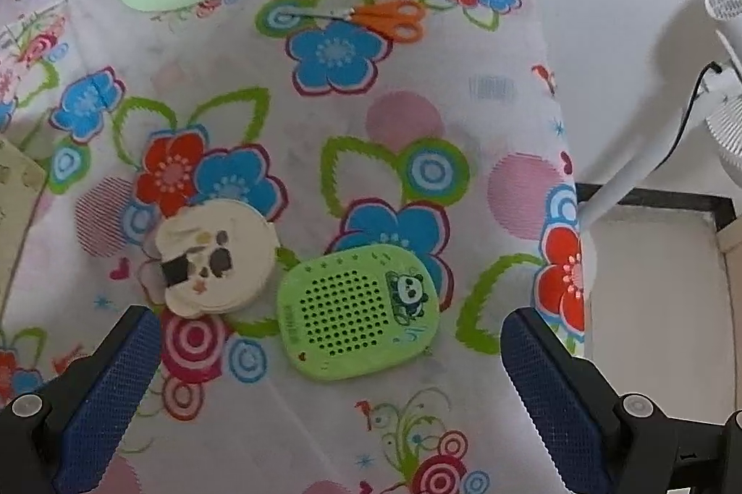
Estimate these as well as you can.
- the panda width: 0.093m.
